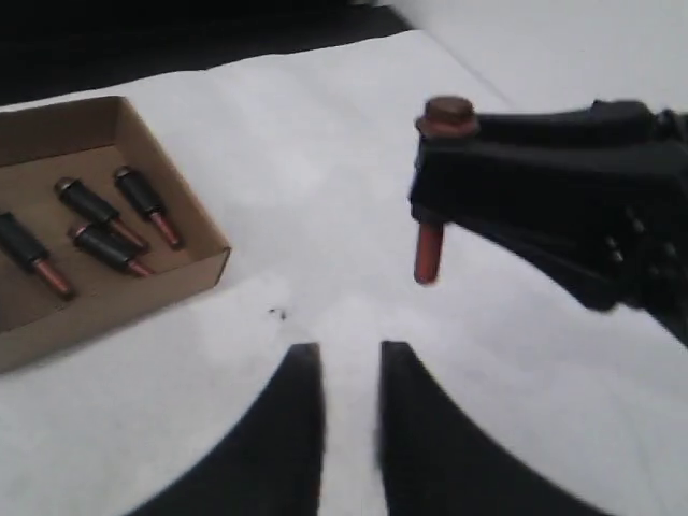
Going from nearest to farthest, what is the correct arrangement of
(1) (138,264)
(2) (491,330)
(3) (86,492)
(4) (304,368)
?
(4) (304,368), (3) (86,492), (1) (138,264), (2) (491,330)

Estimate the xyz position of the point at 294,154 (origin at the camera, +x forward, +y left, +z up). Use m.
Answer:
(0.508, 0.049, 0.078)

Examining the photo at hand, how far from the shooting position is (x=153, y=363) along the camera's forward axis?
1.109ft

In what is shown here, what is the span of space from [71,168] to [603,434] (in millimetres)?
475

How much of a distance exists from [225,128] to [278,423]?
44.1 centimetres

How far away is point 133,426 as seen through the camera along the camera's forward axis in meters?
0.312

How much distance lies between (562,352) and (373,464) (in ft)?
0.754

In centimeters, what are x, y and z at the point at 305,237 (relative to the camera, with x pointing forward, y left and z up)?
(45.2, 3.3, -0.2)

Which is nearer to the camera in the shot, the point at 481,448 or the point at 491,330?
the point at 481,448

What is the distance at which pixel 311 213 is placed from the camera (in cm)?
47.1

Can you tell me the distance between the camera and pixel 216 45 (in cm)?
57.2

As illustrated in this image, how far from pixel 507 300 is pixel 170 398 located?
317 millimetres

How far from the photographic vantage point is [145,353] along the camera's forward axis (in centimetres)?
34.0

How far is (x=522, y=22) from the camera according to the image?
61.0 cm

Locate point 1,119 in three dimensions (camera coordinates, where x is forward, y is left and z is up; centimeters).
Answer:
(35.1, 22.5, 7.6)

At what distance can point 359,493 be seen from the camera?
0.340m

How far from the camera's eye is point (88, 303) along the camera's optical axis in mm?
302

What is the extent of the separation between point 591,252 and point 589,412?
338 mm

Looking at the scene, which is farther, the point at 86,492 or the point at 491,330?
the point at 491,330

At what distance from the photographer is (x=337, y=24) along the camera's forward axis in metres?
0.683

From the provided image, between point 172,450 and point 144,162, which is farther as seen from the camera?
point 144,162

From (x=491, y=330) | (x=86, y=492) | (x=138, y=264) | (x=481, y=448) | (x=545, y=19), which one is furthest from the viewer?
(x=545, y=19)

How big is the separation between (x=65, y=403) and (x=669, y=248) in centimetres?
30.9
